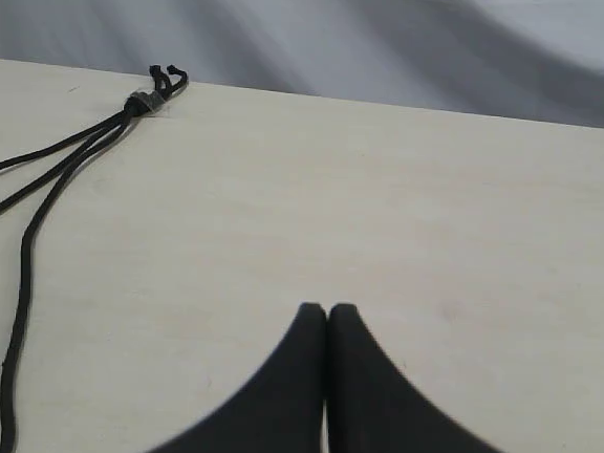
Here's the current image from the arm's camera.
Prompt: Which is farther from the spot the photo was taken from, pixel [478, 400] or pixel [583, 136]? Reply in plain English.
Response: That's pixel [583, 136].

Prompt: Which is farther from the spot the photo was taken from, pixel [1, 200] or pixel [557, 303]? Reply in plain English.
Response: That's pixel [1, 200].

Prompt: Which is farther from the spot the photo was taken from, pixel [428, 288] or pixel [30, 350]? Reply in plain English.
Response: That's pixel [428, 288].

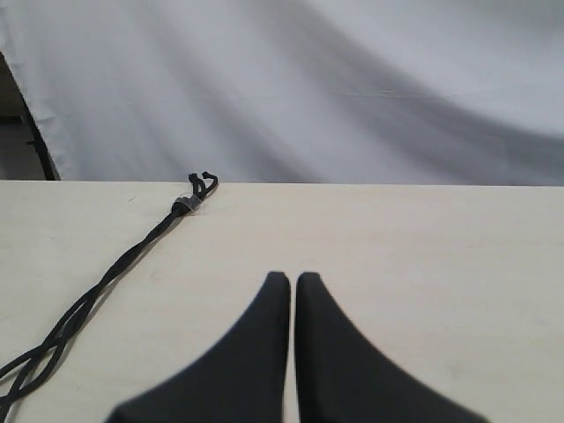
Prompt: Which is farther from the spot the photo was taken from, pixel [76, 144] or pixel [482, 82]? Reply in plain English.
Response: That's pixel [76, 144].

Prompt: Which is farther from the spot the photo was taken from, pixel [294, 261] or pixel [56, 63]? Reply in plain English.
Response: That's pixel [56, 63].

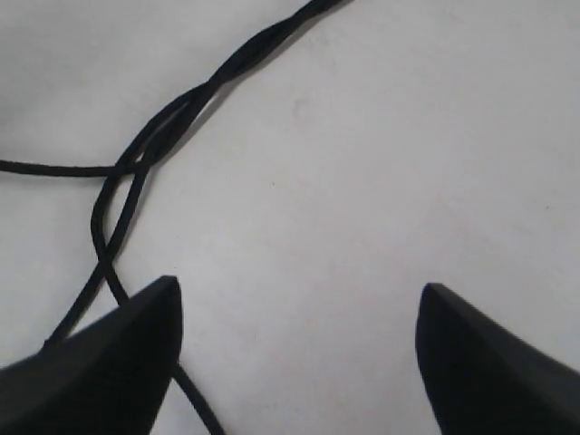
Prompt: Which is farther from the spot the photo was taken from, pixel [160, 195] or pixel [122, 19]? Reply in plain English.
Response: That's pixel [122, 19].

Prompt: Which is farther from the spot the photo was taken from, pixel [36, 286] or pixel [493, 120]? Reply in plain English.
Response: That's pixel [493, 120].

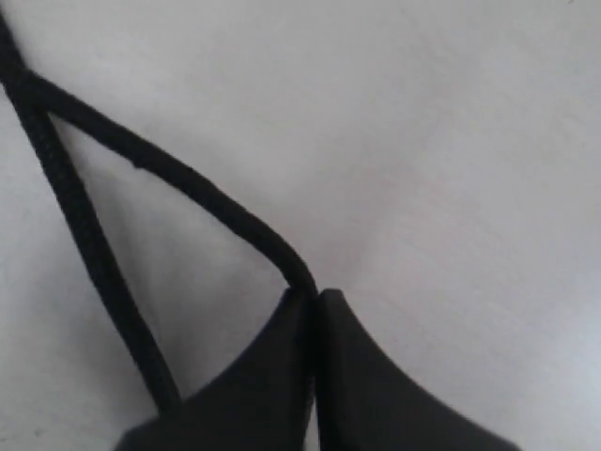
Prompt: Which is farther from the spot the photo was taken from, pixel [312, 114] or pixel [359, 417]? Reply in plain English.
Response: That's pixel [312, 114].

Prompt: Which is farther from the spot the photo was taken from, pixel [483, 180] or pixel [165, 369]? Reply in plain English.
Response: That's pixel [483, 180].

